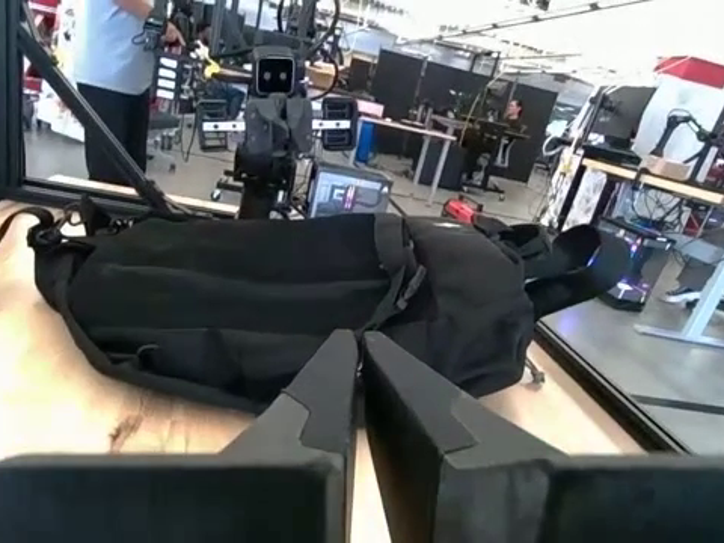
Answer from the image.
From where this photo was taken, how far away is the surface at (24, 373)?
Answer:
Roughly 34 cm.
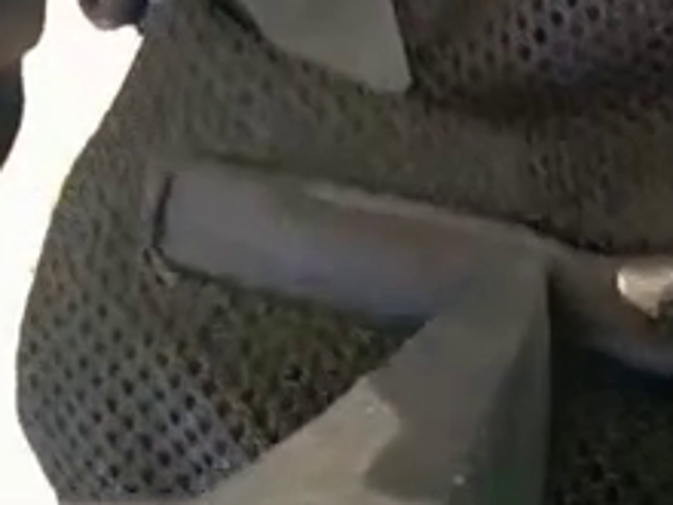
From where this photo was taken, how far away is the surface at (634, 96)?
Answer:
Roughly 10 cm.
